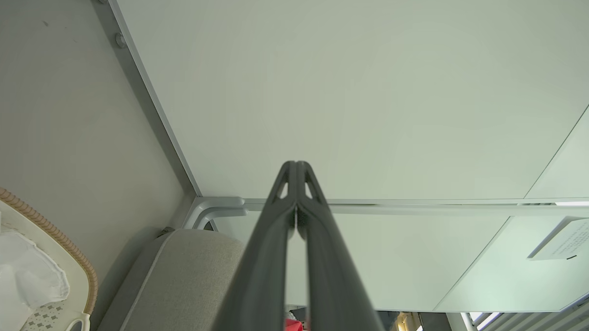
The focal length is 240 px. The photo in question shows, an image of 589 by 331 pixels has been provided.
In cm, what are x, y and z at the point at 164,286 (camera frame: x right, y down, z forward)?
(-29.0, 27.3, 52.8)

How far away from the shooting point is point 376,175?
0.76 metres

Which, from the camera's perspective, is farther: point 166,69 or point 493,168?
point 493,168

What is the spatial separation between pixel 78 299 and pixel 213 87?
0.49m

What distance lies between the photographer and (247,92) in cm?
59.3

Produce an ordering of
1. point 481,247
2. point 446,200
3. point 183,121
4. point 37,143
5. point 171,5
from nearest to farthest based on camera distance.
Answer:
1. point 37,143
2. point 171,5
3. point 183,121
4. point 446,200
5. point 481,247

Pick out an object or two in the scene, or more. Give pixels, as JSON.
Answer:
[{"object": "clothing", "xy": [293, 327]}]

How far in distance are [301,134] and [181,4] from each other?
41.1 cm

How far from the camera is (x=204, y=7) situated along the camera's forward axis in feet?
1.54

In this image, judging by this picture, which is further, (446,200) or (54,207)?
(446,200)

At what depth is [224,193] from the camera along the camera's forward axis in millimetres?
866

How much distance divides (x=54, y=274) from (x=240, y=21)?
565 mm

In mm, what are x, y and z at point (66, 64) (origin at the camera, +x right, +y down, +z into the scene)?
(-468, -206, 444)

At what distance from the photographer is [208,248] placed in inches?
23.81

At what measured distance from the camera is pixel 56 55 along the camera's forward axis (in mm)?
424

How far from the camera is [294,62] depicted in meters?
0.54

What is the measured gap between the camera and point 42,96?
406 mm

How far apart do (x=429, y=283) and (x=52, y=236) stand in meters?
1.47
